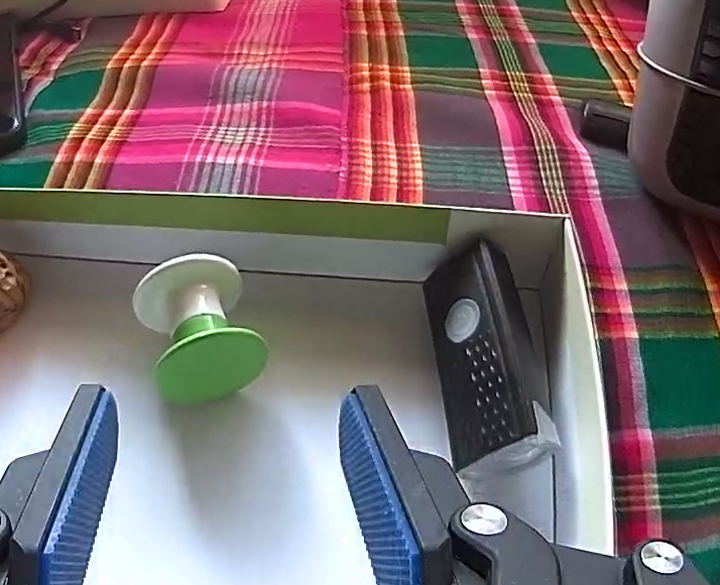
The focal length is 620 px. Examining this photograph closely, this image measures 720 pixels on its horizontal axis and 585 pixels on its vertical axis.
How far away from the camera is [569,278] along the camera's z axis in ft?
0.573

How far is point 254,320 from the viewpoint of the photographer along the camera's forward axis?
0.199m

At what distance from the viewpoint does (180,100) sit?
0.912 ft

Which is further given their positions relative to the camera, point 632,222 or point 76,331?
point 632,222

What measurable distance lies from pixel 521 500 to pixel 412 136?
6.35 inches

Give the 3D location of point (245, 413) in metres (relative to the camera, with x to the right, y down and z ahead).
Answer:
(-0.033, 0.036, 0.179)

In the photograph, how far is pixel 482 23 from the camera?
33.3 cm

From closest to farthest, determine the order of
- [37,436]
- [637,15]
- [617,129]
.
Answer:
1. [37,436]
2. [617,129]
3. [637,15]

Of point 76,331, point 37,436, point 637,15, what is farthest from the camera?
point 637,15

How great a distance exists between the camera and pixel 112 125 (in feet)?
0.867

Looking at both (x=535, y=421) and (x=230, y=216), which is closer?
(x=535, y=421)

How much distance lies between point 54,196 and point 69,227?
14mm

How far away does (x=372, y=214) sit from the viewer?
0.187m

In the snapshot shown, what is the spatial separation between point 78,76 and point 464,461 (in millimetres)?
275

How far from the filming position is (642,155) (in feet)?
0.742

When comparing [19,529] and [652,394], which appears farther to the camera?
[652,394]

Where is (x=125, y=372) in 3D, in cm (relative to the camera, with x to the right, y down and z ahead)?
(-7.3, 2.6, 18.6)

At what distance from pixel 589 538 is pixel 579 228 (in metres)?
0.130

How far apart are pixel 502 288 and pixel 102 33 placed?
0.944 ft

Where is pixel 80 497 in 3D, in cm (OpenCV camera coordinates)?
(-4.2, 3.3, 8.6)

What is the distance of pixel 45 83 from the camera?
296 mm

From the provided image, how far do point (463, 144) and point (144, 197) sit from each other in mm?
139

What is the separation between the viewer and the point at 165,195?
18.7cm
